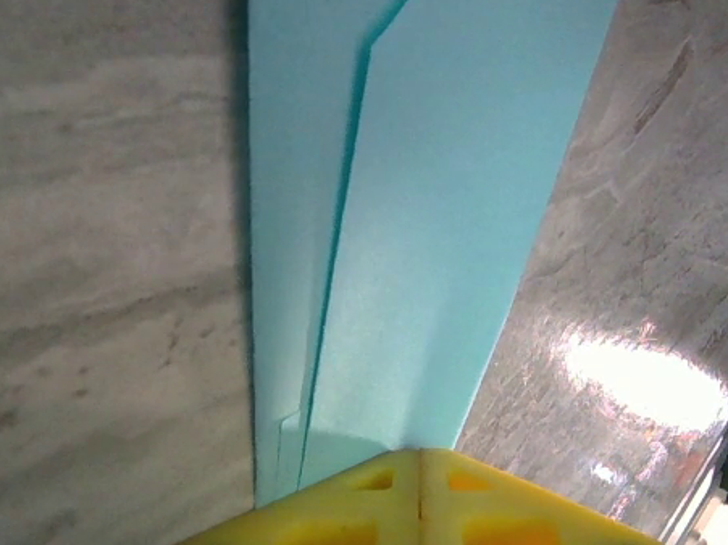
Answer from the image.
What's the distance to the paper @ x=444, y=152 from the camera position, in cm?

Maybe 7.4cm.

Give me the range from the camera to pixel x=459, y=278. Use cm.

It's 8.6cm away.

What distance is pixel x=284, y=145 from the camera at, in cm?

Somewhere near 5.9cm.

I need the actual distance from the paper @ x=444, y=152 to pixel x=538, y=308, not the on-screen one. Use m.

It comes to 0.045m.

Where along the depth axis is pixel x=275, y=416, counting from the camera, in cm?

Close to 7.1cm.

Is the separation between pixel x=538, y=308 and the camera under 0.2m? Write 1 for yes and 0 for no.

1

